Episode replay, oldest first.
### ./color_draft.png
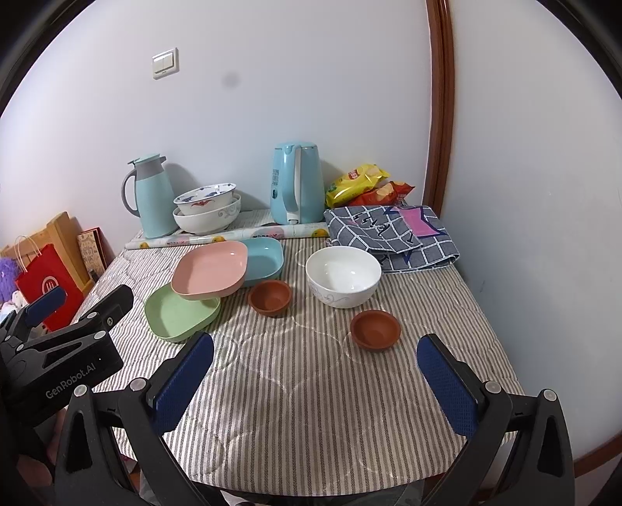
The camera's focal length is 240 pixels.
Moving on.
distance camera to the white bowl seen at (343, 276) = 43cm
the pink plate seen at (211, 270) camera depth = 43cm
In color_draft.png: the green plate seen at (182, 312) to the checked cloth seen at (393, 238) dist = 45cm
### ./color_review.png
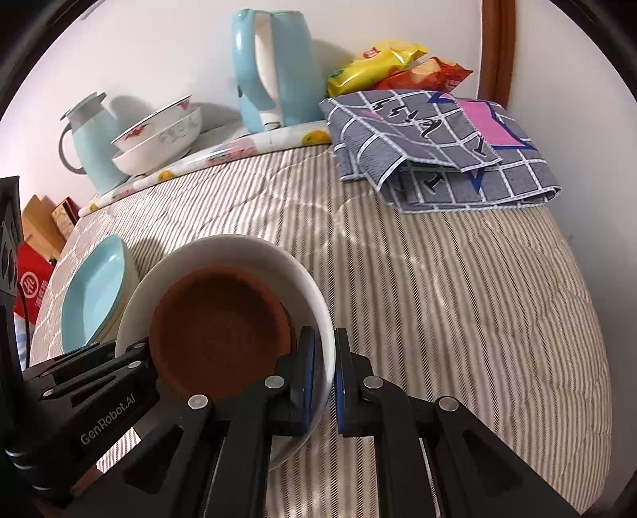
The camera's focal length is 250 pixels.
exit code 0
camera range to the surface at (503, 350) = 14cm
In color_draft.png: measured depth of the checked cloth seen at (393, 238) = 50cm
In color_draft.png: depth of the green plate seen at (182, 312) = 38cm
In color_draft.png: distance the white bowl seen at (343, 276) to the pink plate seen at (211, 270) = 25cm
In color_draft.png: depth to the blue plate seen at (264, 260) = 50cm
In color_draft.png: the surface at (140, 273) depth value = 48cm
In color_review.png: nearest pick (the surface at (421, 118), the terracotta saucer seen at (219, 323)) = the terracotta saucer seen at (219, 323)
